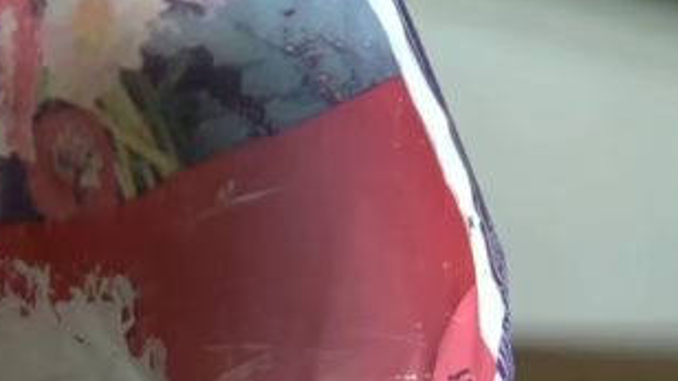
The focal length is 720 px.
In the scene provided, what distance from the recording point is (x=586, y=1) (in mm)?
477

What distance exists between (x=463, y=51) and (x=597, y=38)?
0.097 metres

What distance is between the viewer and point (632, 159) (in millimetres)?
602

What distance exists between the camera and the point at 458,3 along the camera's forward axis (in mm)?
458

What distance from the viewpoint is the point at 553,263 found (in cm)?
69.6

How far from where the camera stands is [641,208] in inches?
25.76

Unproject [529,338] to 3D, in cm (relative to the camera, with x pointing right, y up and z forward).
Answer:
(20.3, -15.7, 74.5)

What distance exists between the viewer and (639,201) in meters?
0.648

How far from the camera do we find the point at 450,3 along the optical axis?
1.498ft

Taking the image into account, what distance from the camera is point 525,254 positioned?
0.675 m

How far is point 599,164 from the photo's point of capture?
59.9 centimetres

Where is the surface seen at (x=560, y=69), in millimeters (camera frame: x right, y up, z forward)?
(158, 85, 513)

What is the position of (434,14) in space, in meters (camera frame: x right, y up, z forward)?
(0.061, 0.110, 0.459)
